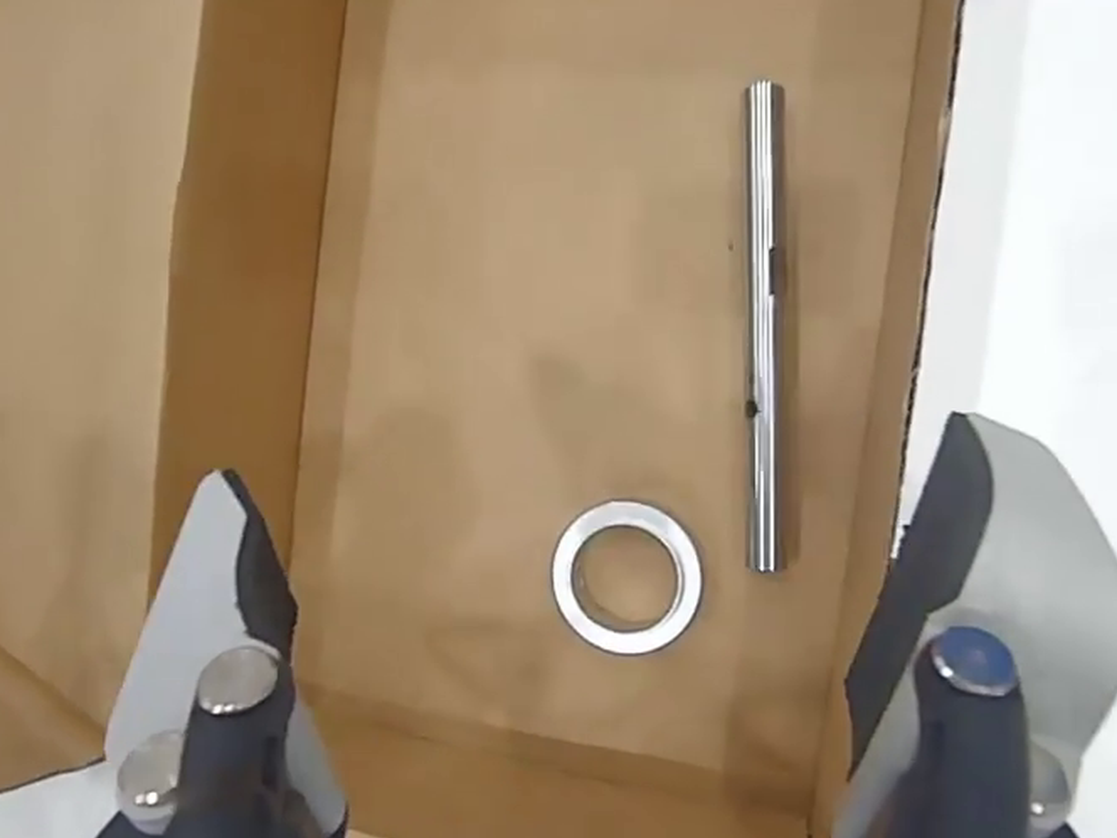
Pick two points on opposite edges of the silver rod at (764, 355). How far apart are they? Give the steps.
Actual size ~ 15.7 cm
Edge pixels: (764, 81), (764, 572)
Apparent size = 572 - 81 = 491 px
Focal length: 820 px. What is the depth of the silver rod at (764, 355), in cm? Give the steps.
Depth = focal length * actual size / apparent size = 820 * 15.7 / 491 = 26.2 cm
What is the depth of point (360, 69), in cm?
31.6
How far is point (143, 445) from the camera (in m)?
0.268
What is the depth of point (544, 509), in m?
0.299
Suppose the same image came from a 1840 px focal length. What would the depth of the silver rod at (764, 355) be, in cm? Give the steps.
Depth = focal length * actual size / apparent size = 1840 * 15.7 / 491 = 58.8 cm
